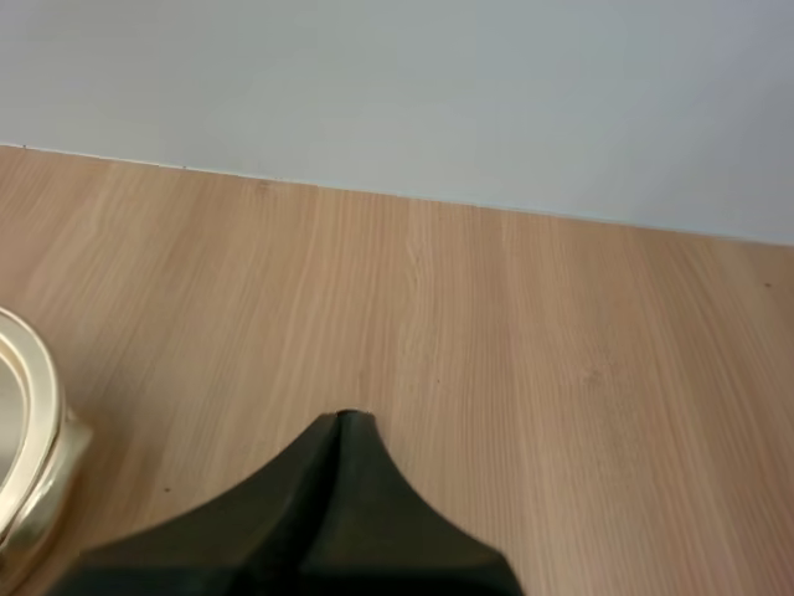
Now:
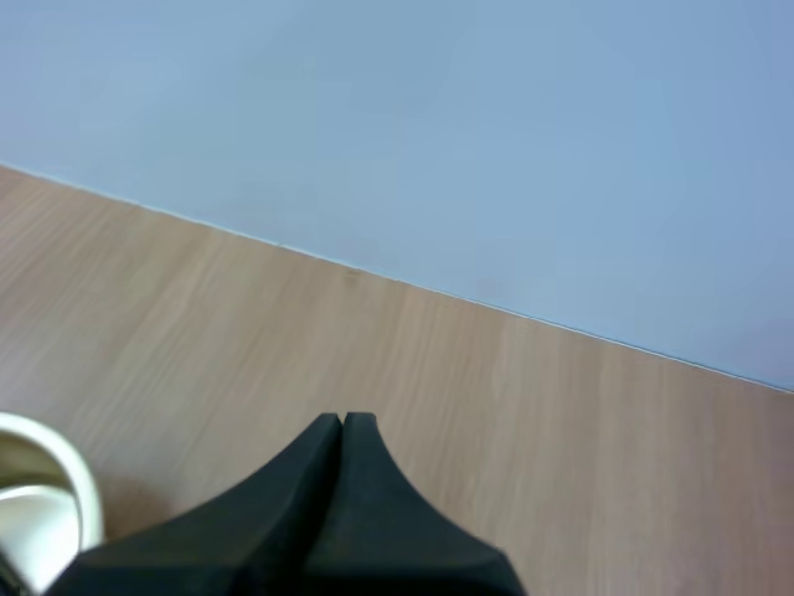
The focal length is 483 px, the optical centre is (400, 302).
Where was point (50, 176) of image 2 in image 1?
out of view
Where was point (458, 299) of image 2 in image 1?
[365, 194]
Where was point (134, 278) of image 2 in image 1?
[33, 212]
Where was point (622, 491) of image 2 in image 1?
[532, 318]
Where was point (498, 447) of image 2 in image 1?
[421, 302]
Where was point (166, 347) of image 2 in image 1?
[82, 266]
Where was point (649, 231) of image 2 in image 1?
[514, 82]
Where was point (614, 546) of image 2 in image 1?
[533, 359]
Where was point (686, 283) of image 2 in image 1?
[554, 132]
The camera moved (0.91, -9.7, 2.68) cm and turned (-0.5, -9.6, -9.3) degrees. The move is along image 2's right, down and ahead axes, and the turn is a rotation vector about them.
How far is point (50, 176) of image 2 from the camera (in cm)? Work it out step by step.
Same point in image 1: out of view, so can't triangulate
Depth ≈ 44.0 cm
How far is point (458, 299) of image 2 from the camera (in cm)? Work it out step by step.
Same point in image 1: (365, 194)
Lens distortion: small
Corrected for the turn = (365, 194) rotated by (0.5, 9.6, 9.3) degrees = (464, 191)
Parallax in y = 191 − 299 = -108 px
Pixels from centre = 191 − 302 = -111 px
Depth = (focal length × move down − pixels from centre × move ahead) ÷ parallax = (483 × (-9.7) − (-111) × 2.68) ÷ (-108) = (-4685.1 − (-297.48)) ÷ (-108) = -4387.62 ÷ (-108) = 40.6 cm
